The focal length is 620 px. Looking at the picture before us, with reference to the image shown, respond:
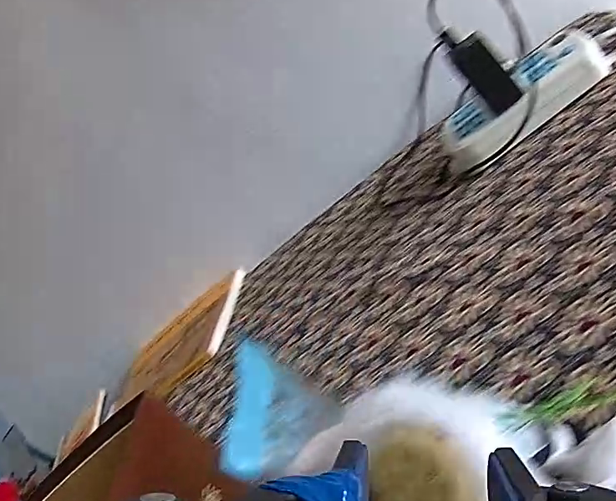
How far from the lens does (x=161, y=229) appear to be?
865mm

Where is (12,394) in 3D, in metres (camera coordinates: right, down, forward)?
(-0.569, 0.251, 1.061)

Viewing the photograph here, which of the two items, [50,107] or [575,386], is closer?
[575,386]

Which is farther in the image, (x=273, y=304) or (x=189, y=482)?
(x=273, y=304)

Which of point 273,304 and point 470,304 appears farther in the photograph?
point 273,304

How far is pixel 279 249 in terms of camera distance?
84.1 centimetres

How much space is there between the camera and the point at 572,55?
50.0cm

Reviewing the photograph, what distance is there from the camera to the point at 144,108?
2.563 ft

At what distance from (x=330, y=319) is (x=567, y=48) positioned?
0.332 meters

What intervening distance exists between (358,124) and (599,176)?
1.304 ft

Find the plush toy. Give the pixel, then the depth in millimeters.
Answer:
(426, 489), 212 millimeters

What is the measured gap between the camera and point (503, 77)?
19.84 inches

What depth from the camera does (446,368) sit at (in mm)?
386

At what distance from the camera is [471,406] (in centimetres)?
21.5

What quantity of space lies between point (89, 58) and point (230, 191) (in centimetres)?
26.3

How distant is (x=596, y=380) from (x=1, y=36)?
0.821m

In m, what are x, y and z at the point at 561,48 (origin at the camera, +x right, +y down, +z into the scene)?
(0.228, -0.195, 0.528)

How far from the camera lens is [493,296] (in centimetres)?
40.2
